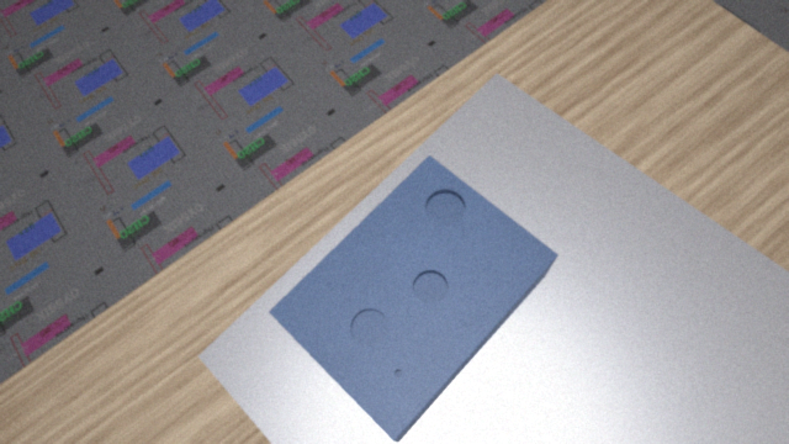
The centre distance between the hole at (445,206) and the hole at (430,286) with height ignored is 6.5 centimeters.
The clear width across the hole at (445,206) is 3.1 centimeters.
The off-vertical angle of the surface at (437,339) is 90°.
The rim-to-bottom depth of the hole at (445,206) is 0.7 centimeters.
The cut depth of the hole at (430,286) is 0.7 centimeters.
